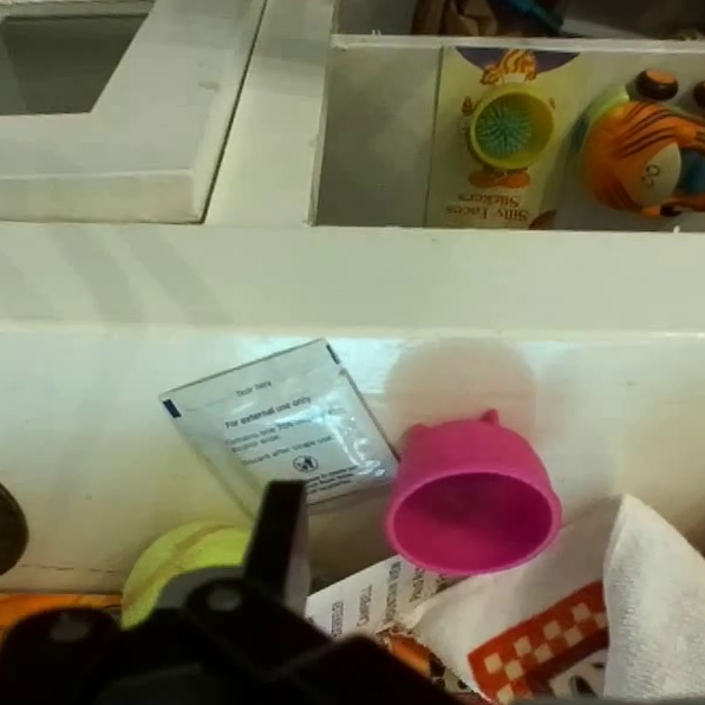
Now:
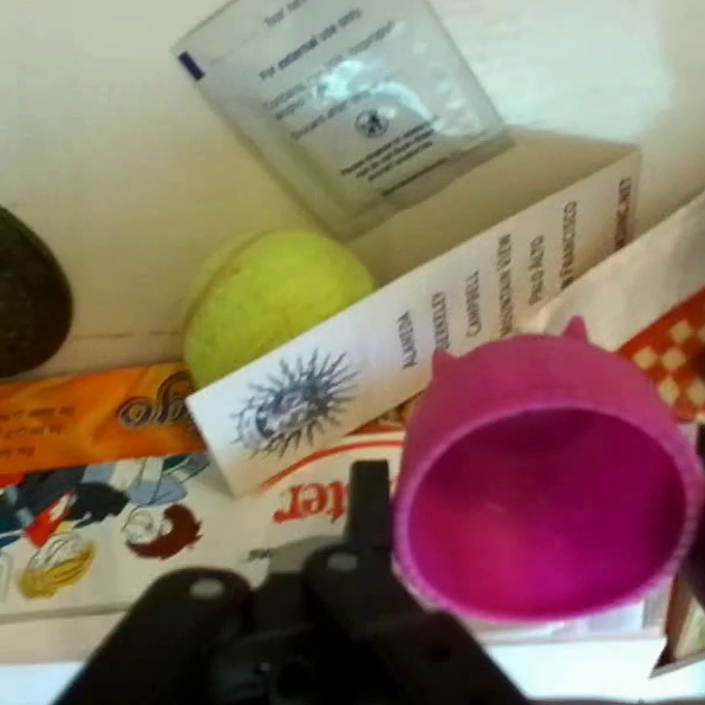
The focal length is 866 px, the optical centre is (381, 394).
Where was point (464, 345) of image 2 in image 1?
[353, 631]
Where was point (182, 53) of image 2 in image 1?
[166, 400]
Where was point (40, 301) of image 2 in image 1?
[0, 540]
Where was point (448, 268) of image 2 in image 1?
[348, 584]
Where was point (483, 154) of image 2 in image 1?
[388, 490]
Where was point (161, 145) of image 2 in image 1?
[133, 451]
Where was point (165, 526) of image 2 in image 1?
out of view
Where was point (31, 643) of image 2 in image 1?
out of view
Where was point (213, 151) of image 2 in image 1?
[174, 461]
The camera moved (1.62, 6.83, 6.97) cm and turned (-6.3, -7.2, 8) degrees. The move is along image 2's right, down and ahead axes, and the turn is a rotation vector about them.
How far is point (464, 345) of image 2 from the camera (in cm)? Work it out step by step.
Same point in image 1: (353, 631)
Lens distortion: small
Without the rotation = (353, 631) rotated by (6.3, 7.2, -8) degrees = (487, 527)
Disparity in y = 527 − 345 = 182 px
Pixels from centre = 527 − 394 = 133 px
Depth = (focal length × move down − pixels from centre × move ahead) ÷ disparity = (866 × 6.83 − 133 × 6.97) ÷ 182 = (5914.78 − 927.01) ÷ 182 = 4987.77 ÷ 182 = 27.4 cm
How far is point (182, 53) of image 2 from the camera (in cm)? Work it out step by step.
Same point in image 1: (166, 400)
Lens distortion: small
Without the rotation = (166, 400) rotated by (6.3, 7.2, -8) degrees = (274, 327)
Disparity in y = 327 − 53 = 274 px
Pixels from centre = 327 − 394 = -67 px
Depth = (focal length × move down − pixels from centre × move ahead) ÷ disparity = (866 × 6.83 − (-67) × 6.97) ÷ 274 = (5914.78 − (-466.99)) ÷ 274 = 6381.77 ÷ 274 = 23.3 cm
